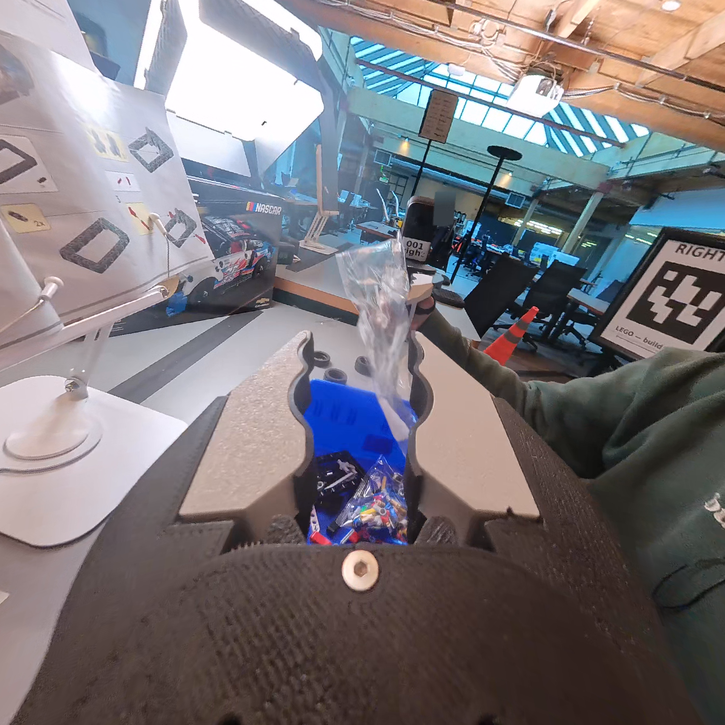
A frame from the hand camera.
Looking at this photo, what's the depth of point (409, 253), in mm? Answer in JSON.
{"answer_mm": 433}
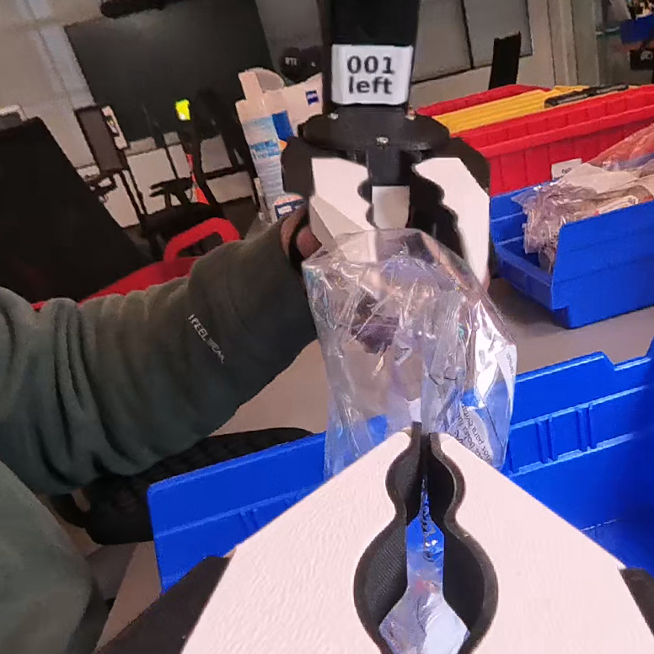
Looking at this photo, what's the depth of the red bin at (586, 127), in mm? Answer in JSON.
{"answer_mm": 894}
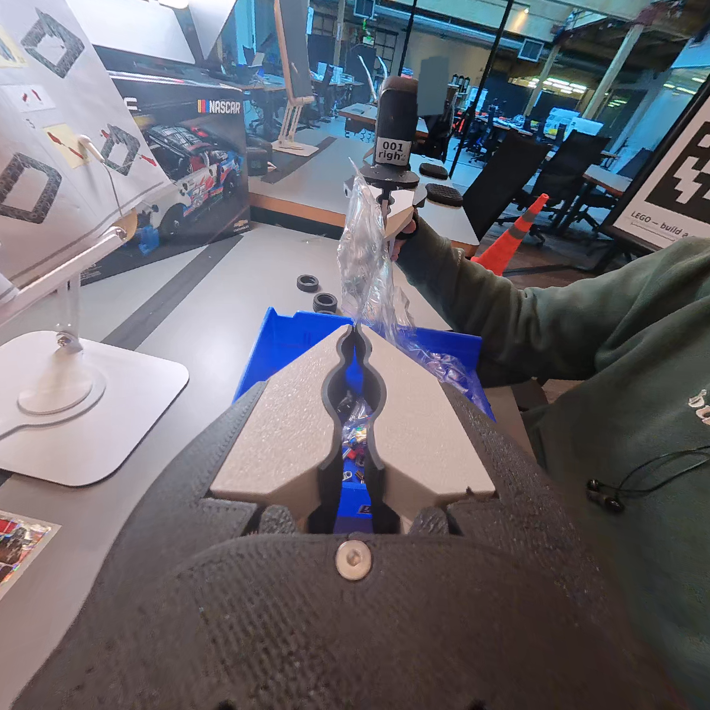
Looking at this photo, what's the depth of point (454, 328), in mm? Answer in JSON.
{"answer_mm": 483}
